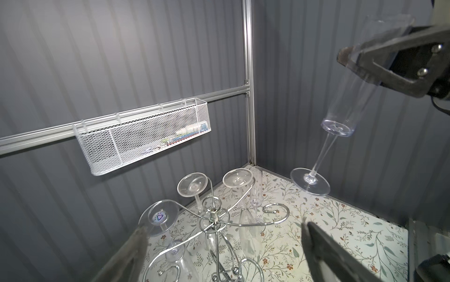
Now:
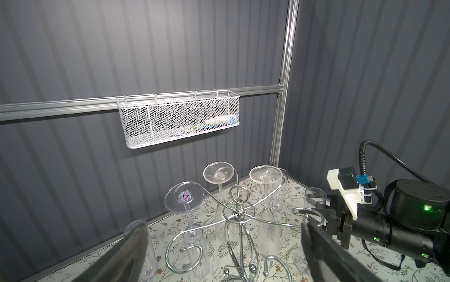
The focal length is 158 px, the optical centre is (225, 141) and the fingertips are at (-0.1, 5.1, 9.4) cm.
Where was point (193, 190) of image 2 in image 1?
[168, 208]
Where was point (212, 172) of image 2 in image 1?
[186, 185]
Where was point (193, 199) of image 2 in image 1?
[168, 218]
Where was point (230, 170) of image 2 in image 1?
[203, 179]
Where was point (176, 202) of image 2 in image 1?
[151, 224]
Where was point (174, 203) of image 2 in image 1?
[149, 226]
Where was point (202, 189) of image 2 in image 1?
[176, 206]
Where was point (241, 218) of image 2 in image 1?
[217, 226]
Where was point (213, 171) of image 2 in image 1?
[187, 184]
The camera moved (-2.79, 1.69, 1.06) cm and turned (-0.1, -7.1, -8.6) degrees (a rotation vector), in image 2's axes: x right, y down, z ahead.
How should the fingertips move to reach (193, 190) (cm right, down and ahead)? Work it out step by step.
In image 1: (168, 208)
Lens distortion: small
Corrected for the turn = (168, 208) rotated by (0.1, 7.1, 8.6) degrees = (180, 198)
Parallax in x = 180 - 193 = -13 px
Pixels from centre = 180 - 225 = -45 px
Depth = (focal length * move right - pixels from centre * move ahead) / parallax = (158 * (-2.79) - (-45) * 1.06) / (-13) = (-440.82 - (-47.7)) / (-13) = -393.12 / (-13) = 30.2 cm
Right of the camera ~ -6.0 cm
Down from the camera ~ 8.8 cm
Offset = (right, down, depth) - fingertips = (-6.0, 8.8, 30.2) - (-0.1, 5.1, 9.4) = (-5.9, 3.7, 20.8) cm
Between the fingers? no
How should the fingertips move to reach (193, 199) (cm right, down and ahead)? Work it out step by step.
In image 1: (168, 218)
Lens distortion: small
Corrected for the turn = (168, 218) rotated by (0.1, 7.1, 8.6) degrees = (179, 207)
Parallax in x = 179 - 193 = -14 px
Pixels from centre = 179 - 225 = -46 px
Depth = (focal length * move right - pixels from centre * move ahead) / parallax = (158 * (-2.79) - (-46) * 1.06) / (-14) = (-440.82 - (-48.76)) / (-14) = -392.06 / (-14) = 28.0 cm
Right of the camera ~ -5.6 cm
Down from the camera ~ 9.7 cm
Offset = (right, down, depth) - fingertips = (-5.6, 9.7, 28.0) - (-0.1, 5.1, 9.4) = (-5.5, 4.6, 18.6) cm
Between the fingers? no
